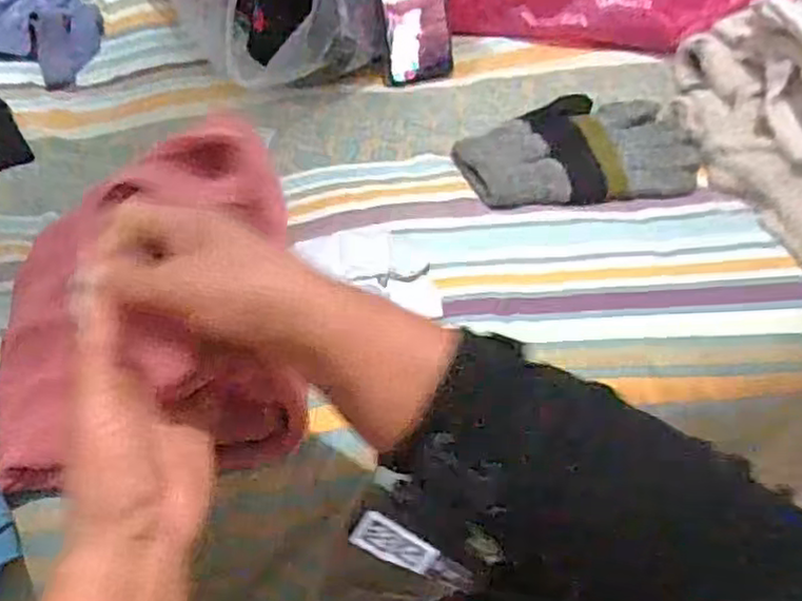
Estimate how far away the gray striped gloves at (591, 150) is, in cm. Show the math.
Opposite edges: (452, 160), (690, 140)
True span ~ 20.5 cm
Span in pixels = sqrt((690 - 452)**2 + (160 - 140)**2) = 239 px
Focal length ~ 710 px
Distance = focal length * true span / span in pixels = 710 * 20.5 / 239 = 60.9 cm
